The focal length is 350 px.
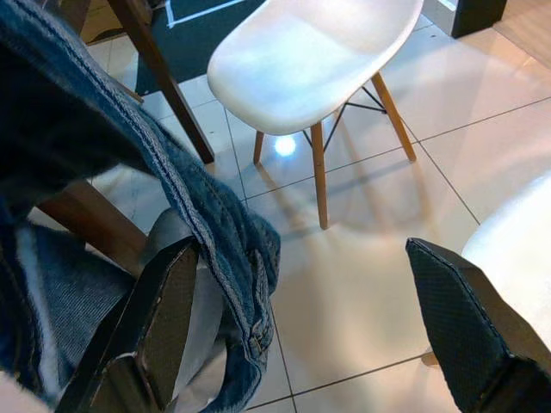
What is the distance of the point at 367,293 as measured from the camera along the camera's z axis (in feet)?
2.835

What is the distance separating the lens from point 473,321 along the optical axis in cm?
7.7

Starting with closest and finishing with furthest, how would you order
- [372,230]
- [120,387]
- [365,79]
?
[120,387] → [365,79] → [372,230]

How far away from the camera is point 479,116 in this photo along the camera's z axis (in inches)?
41.52

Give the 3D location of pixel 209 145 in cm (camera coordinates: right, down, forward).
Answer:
(-23.4, -19.9, 123.3)

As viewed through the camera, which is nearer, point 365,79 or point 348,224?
point 365,79

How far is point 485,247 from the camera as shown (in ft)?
1.519

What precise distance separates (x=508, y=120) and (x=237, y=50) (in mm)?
806

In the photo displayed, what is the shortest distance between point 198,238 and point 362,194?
37.30 inches

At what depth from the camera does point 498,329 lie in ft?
0.232

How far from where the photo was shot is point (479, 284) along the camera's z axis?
0.270 feet

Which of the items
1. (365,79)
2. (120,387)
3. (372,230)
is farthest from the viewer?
(372,230)

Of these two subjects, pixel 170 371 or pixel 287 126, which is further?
pixel 287 126

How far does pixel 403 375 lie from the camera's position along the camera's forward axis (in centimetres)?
76.6

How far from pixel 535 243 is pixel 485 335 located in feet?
1.620

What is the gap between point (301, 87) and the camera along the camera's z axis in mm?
744

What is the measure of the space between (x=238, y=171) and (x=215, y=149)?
5.78 inches

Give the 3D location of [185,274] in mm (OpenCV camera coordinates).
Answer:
(-24, 20, 93)

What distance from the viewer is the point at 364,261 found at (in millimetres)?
907

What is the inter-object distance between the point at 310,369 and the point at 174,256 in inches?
32.27

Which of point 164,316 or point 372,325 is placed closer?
point 164,316

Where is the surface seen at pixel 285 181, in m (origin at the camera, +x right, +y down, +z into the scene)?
(0.031, -0.063, 1.101)

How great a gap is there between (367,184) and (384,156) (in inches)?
4.54
